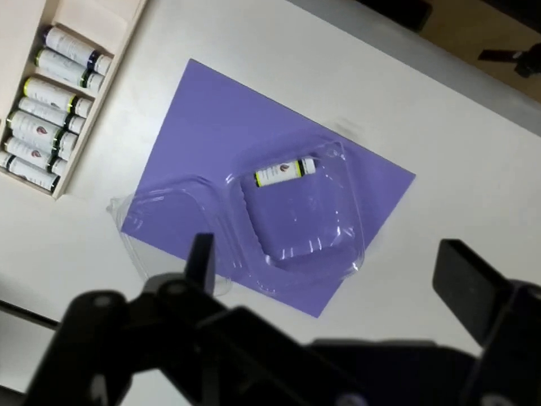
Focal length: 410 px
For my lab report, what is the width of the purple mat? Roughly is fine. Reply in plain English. For the purple mat, the width is 330 mm.
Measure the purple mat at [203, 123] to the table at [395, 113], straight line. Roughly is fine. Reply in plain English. The 3D distance between the purple mat and the table comes to 243 mm.
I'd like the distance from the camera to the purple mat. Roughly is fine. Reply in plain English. Relative to the camera, the purple mat sits at a depth of 528 mm.
